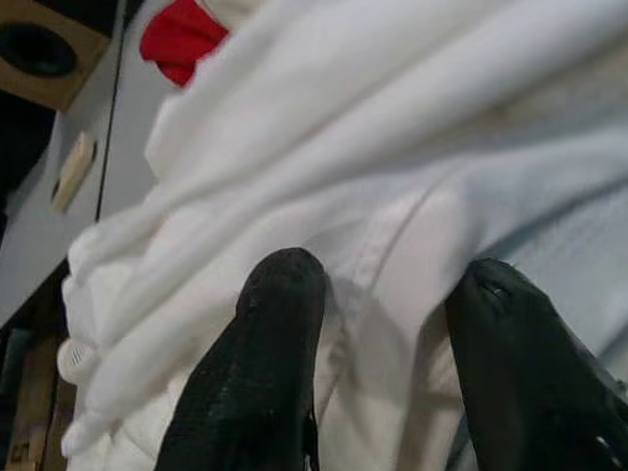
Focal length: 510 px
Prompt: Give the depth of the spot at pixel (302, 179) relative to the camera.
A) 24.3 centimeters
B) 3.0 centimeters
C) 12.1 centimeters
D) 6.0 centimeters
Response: C

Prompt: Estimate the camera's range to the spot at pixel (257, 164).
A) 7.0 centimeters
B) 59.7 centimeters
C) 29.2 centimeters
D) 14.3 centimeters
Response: D

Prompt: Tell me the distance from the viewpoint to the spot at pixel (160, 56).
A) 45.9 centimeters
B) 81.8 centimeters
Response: A

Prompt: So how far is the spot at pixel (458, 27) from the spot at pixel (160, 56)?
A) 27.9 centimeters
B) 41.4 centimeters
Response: B

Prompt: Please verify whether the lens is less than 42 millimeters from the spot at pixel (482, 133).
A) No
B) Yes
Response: A

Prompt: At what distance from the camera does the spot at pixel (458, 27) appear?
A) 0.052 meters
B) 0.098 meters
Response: B

